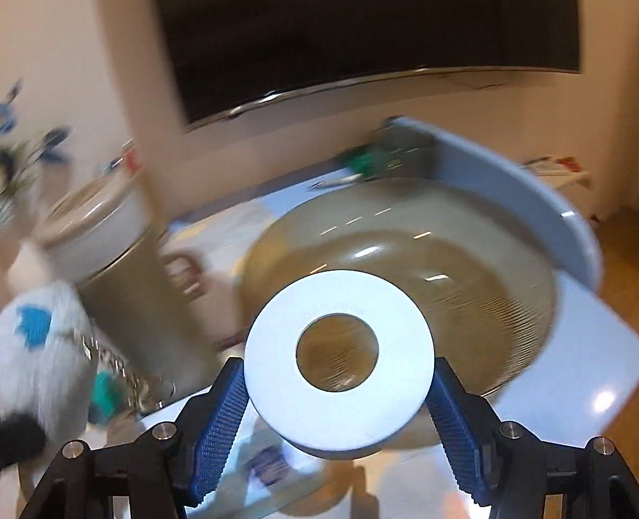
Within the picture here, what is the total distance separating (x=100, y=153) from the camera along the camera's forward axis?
1.399 ft

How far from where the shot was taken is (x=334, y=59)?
0.41 metres

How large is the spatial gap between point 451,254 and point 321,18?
13.69 inches

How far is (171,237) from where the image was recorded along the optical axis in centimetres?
47.6

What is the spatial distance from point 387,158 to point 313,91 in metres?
0.14

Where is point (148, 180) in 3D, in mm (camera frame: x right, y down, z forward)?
(-256, -121, 445)

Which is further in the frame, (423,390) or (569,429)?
(569,429)

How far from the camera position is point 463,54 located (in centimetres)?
46.5

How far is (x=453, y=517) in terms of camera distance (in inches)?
6.33

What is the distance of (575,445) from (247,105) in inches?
19.86

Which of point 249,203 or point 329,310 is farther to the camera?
point 249,203

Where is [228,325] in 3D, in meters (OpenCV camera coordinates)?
(-0.077, 0.055, 0.272)

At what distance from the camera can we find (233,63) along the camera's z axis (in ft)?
1.18

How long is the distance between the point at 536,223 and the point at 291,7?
15.90 inches

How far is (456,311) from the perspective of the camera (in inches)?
11.75

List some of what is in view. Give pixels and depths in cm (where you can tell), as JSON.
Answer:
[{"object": "glass table", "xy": [618, 354]}, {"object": "white ring", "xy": [338, 360]}, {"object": "wide bowl", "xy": [493, 283], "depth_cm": 30.2}]

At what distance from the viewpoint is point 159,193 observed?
51.2 centimetres

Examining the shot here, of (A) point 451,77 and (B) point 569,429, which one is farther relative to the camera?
(A) point 451,77
